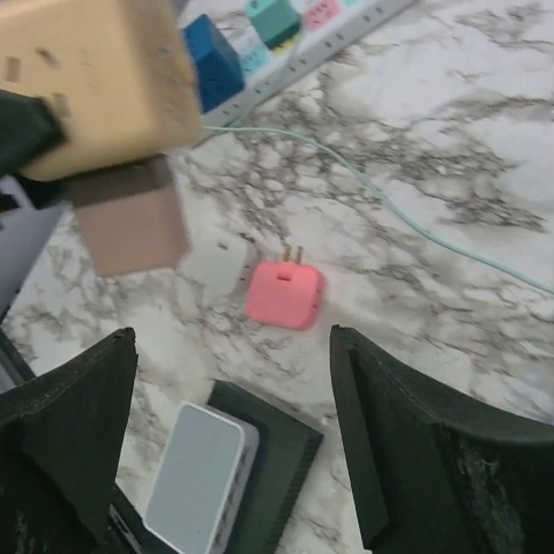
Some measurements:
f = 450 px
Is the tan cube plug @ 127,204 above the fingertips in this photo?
Yes.
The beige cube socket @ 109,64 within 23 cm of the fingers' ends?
Yes.
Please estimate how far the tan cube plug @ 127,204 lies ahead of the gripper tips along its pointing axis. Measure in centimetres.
5 cm.
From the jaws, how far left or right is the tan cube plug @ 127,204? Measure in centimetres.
Left by 4 cm.
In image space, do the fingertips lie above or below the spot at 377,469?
Above.
